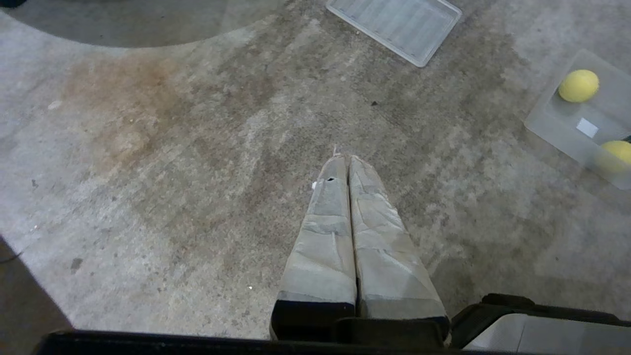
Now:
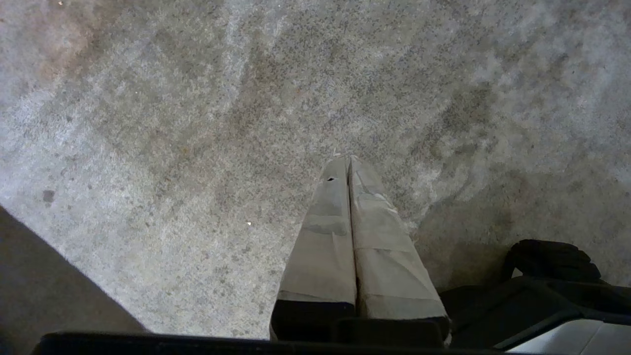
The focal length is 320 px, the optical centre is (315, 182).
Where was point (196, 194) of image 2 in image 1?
[207, 260]
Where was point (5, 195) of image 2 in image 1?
[37, 263]
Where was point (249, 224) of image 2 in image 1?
[250, 288]
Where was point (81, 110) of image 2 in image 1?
[125, 192]
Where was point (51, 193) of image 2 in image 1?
[80, 261]
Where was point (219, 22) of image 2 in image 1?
[241, 133]
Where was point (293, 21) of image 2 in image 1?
[293, 134]
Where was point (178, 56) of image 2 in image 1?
[208, 155]
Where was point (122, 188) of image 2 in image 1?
[144, 256]
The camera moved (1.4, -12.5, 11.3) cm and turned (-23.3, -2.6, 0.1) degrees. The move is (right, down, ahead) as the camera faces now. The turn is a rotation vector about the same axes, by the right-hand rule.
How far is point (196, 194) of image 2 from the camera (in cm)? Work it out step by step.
In image 1: (207, 260)
Lens distortion: small
Corrected for the turn = (207, 260) rotated by (23.3, 2.6, -0.1) degrees = (225, 128)
Shift in y = 128 - 194 = -66 px
Pixels from centre = 128 - 182 = -54 px
Depth = (focal length * move down - pixels from centre * move ahead) / shift = (320 * (-12.5) - (-54) * 11.3) / (-66) = (-4000 - (-610.2)) / (-66) = -3389.8 / (-66) = 51.4 cm
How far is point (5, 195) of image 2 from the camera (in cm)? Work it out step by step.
In image 1: (37, 263)
Lens distortion: small
Corrected for the turn = (37, 263) rotated by (23.3, 2.6, -0.1) degrees = (66, 131)
Shift in y = 131 - 195 = -64 px
Pixels from centre = 131 - 182 = -51 px
Depth = (focal length * move down - pixels from centre * move ahead) / shift = (320 * (-12.5) - (-51) * 11.3) / (-64) = (-4000 - (-576.3)) / (-64) = -3423.7 / (-64) = 53.5 cm
